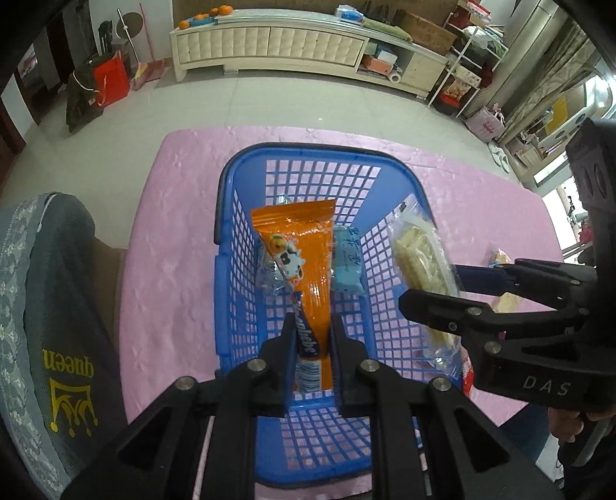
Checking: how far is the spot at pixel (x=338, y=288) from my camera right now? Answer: 0.254 metres
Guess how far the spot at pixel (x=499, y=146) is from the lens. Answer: 1.378 metres
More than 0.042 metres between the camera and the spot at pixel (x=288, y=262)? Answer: yes
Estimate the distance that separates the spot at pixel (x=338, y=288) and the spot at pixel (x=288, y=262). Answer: 0.163 metres
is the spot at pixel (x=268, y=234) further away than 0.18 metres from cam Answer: no
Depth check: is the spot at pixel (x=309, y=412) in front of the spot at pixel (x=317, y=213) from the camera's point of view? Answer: no
